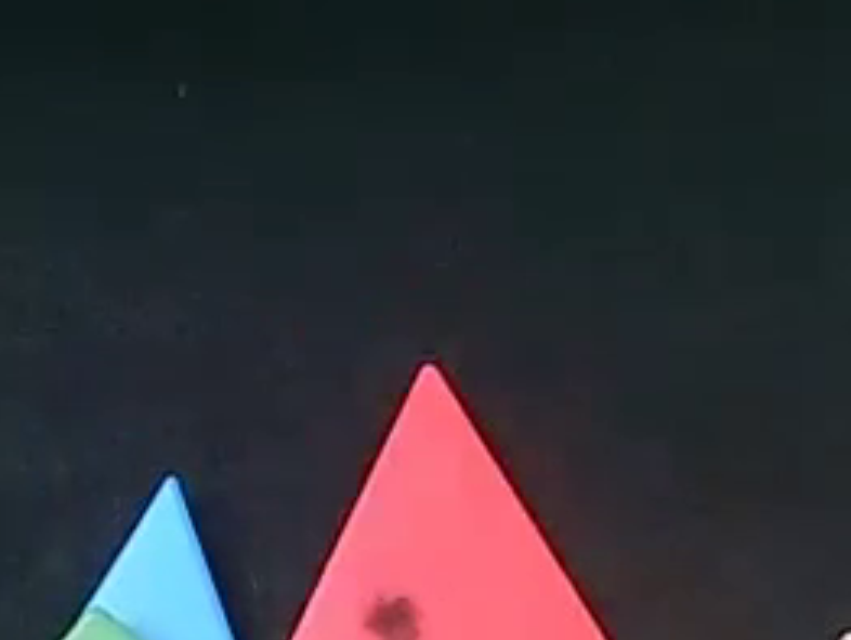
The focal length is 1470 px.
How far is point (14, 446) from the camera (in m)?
0.232
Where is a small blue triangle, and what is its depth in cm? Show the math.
Pixel: (157, 586)
Endpoints: (106, 611), (210, 575)
Span in pixels = √((210 − 106)² + (611 − 575)²) = 110 px
Physical span ≈ 1.5 cm
Distance from the camera = focal length × physical span / span in pixels = 1470 × 1.5 / 110 = 20.0 cm
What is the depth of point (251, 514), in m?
0.223
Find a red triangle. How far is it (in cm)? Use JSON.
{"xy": [440, 537], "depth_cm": 20.9}
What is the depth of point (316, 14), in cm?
28.2
